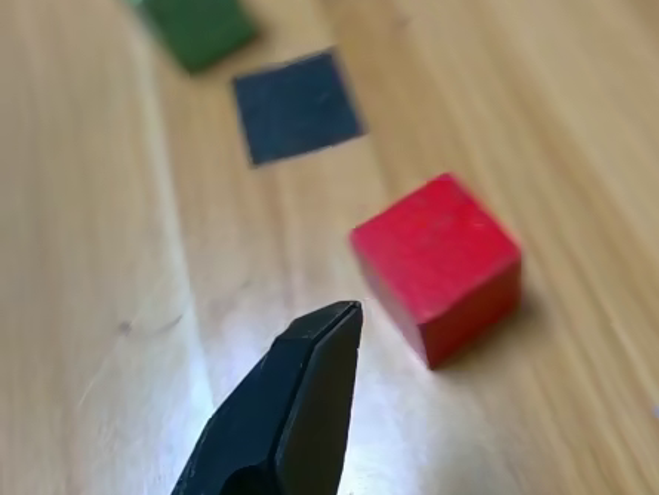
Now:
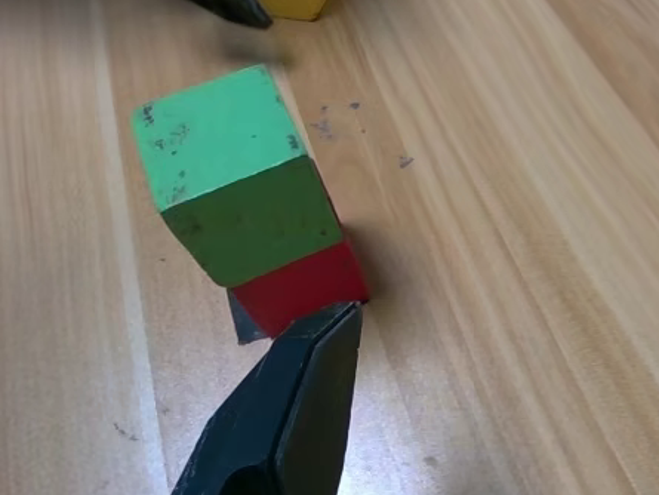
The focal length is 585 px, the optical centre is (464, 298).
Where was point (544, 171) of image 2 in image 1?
[527, 25]
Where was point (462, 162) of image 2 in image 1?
[454, 16]
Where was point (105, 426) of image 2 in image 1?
[137, 215]
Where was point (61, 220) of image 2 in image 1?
[90, 54]
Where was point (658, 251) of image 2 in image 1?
[624, 92]
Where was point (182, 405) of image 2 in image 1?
[203, 201]
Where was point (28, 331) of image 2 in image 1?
[66, 142]
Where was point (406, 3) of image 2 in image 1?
out of view
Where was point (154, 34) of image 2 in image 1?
out of view
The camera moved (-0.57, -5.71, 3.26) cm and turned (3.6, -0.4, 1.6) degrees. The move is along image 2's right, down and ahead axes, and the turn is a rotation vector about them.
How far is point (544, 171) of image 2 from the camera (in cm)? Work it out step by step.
Match in image 1: (527, 25)
Lens distortion: small
With the camera's turn undone = (527, 25) rotated by (-3.6, 0.4, -1.6) degrees = (522, 67)
Shift in y = 67 - 171 = -104 px
Pixels from centre = 67 - 298 = -231 px
Depth = (focal length · move down - pixels from centre · move ahead) / shift = (585 · (-5.71) - (-231) · 3.26) / (-104) = (-3340.35 - (-753.06)) / (-104) = -2587.29 / (-104) = 24.9 cm
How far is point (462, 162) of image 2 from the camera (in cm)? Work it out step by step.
Match in image 1: (454, 16)
Lens distortion: small
With the camera's turn undone = (454, 16) rotated by (-3.6, 0.4, -1.6) degrees = (451, 60)
Shift in y = 60 - 162 = -102 px
Pixels from centre = 60 - 298 = -238 px
Depth = (focal length · move down - pixels from centre · move ahead) / shift = (585 · (-5.71) - (-238) · 3.26) / (-102) = (-3340.35 - (-775.88)) / (-102) = -2564.47 / (-102) = 25.1 cm
